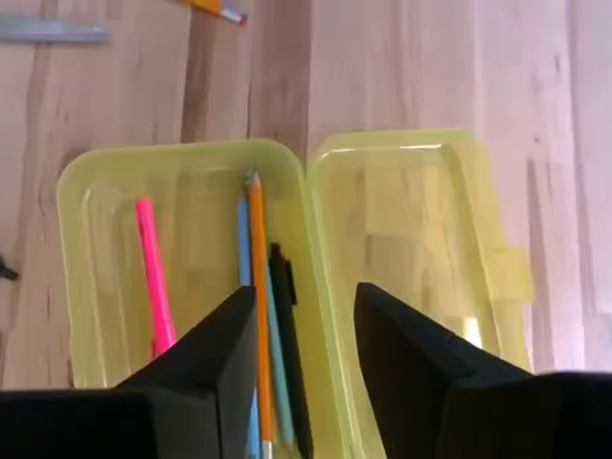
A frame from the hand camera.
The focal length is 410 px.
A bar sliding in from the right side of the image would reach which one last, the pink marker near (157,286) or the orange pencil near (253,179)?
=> the pink marker
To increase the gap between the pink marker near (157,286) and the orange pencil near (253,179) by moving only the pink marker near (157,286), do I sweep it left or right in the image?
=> left
